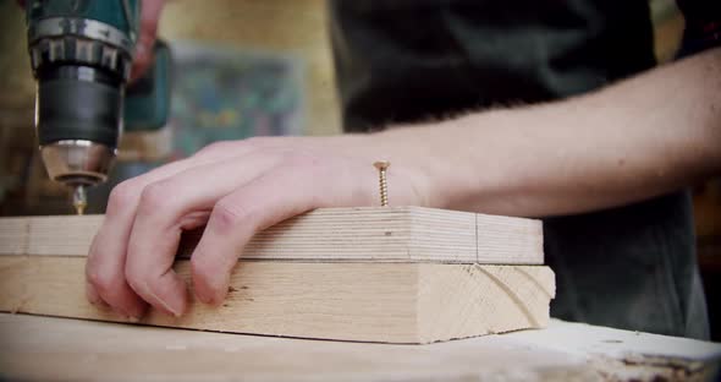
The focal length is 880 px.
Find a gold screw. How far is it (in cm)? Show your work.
Pixel: (383, 181)
Opposite edges: (381, 161), (385, 206)
Size in pixels = sqrt((385 - 381)**2 + (206 - 161)**2) = 45 px
Actual size ~ 2.1 cm
Distance = focal length * actual size / size in pixels = 880 * 2.1 / 45 = 41.1 cm
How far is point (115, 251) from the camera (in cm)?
41.6
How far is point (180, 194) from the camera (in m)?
0.401
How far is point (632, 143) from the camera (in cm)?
48.0
